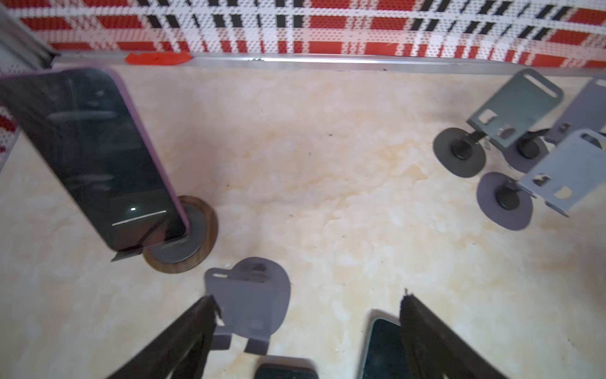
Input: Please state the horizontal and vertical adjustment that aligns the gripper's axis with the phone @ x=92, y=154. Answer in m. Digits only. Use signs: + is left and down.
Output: (0.166, -0.035)
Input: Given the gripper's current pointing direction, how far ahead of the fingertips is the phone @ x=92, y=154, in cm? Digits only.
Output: 10.0
